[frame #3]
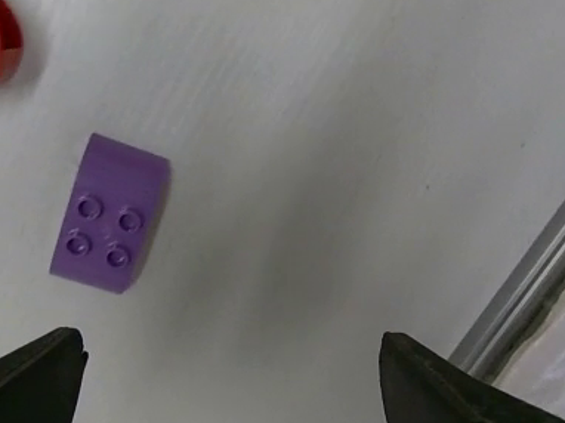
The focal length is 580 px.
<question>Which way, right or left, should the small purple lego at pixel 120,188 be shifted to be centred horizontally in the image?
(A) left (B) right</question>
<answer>(B) right</answer>
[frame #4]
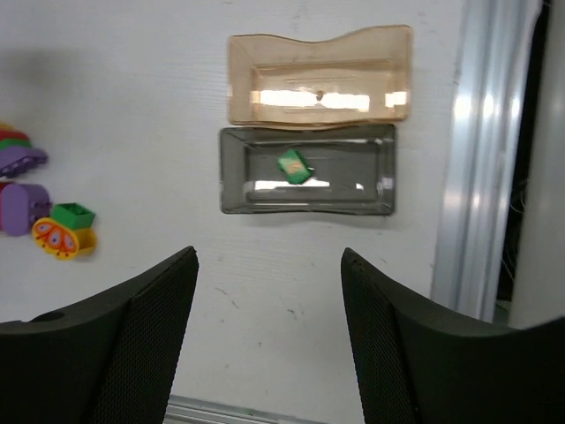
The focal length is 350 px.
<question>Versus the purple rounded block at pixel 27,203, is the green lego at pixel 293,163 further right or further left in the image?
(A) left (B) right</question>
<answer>(B) right</answer>
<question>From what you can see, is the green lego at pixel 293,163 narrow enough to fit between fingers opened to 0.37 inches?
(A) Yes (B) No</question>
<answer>(B) No</answer>
